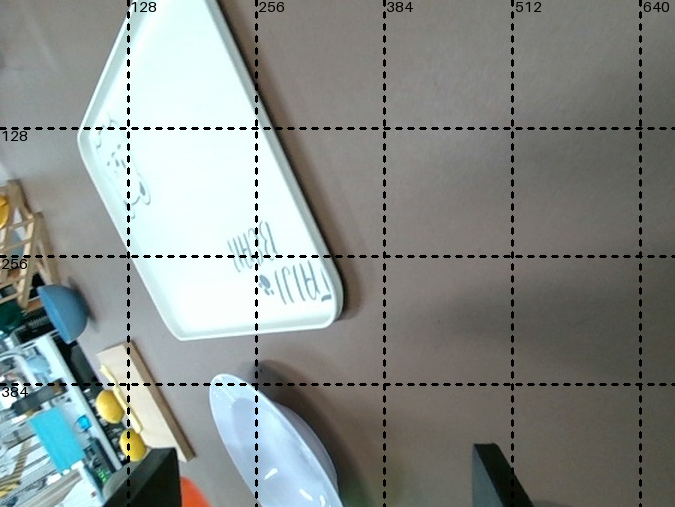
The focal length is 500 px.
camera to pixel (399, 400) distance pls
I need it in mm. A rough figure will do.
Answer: roughly 341 mm
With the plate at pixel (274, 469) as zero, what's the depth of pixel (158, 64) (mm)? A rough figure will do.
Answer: roughly -156 mm
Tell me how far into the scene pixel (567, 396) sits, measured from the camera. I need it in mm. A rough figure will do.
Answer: roughly 233 mm
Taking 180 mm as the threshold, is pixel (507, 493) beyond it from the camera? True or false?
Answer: false
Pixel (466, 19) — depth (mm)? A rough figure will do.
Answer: roughly 200 mm
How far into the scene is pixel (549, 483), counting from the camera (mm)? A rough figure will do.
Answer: roughly 263 mm
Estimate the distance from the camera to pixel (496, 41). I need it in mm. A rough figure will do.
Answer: roughly 194 mm
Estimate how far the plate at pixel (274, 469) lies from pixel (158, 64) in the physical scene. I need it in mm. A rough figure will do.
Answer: roughly 425 mm
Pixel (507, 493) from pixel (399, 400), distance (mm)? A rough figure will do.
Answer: roughly 231 mm
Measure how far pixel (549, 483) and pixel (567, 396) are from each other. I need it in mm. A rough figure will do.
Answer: roughly 65 mm
